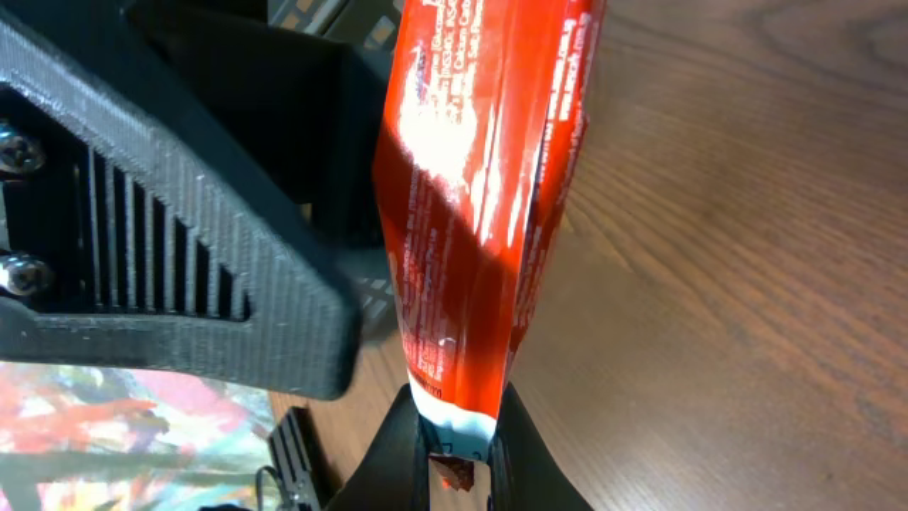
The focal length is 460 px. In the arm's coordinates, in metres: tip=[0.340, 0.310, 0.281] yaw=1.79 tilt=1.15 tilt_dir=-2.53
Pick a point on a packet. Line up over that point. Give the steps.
Packet: at (480, 136)
Spot straight below the gripper: (448, 422)
Gap right in the picture ≈ 0.038 m
Gap up in the picture ≈ 0.025 m
Picture right, in the arm's axes = (cos(yaw), sin(yaw)) = (cos(1.79), sin(1.79)) = (-0.217, 0.976)
Picture up, in the arm's axes = (-sin(yaw), cos(yaw)) = (-0.976, -0.217)
Move = gap right × picture right + gap up × picture up = 0.038 × (-0.217, 0.976) + 0.025 × (-0.976, -0.217) = (-0.033, 0.032) m
Goal = tip + move = (0.340, 0.310) + (-0.033, 0.032) = (0.307, 0.342) m
Length of the move = √((-0.033)² + 0.032²) = 0.046 m
Lined up before moving (within 0.02 m)? 0.046 ≥ 0.02, so no
